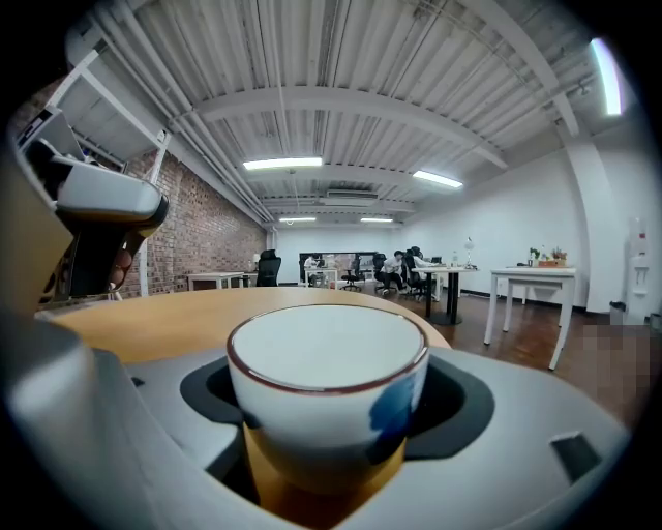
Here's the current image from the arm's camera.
**Question:** Locate the cup with one point.
**Answer:** (326, 379)

**Question:** the depth at the spot at pixel (292, 213) (m)?
**Answer:** 4.47 m from the camera.

**Question:** Estimate the camera's range to the spot at pixel (454, 173). Use m.
**Answer:** 2.69 m, roughly.

